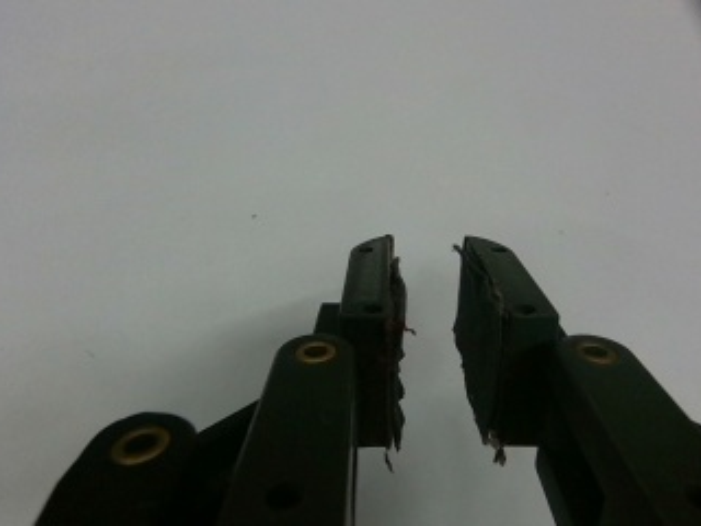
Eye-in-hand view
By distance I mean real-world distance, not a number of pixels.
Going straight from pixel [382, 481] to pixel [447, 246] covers 3.2 in.
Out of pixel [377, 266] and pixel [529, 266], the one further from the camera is pixel [529, 266].
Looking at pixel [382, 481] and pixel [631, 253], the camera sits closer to pixel [382, 481].
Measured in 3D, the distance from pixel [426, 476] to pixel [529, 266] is 3.2 in.
